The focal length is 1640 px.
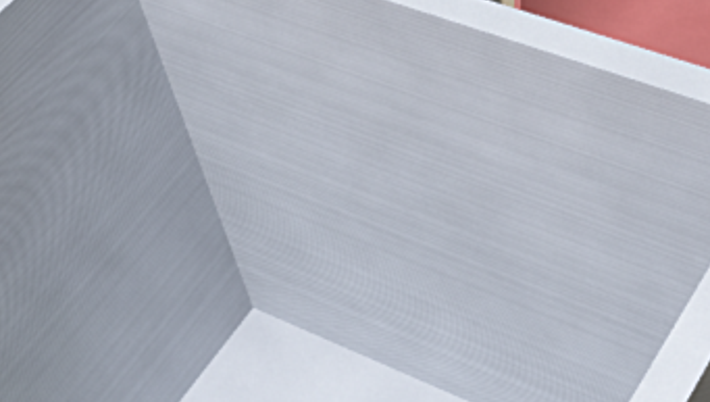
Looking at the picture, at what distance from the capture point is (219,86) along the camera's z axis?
0.576 m

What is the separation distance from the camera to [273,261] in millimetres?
653

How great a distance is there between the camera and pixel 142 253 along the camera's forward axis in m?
0.616

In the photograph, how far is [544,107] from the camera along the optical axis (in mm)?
478

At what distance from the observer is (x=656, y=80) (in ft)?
1.455

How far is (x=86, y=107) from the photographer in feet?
1.837

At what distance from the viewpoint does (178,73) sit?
58.6cm
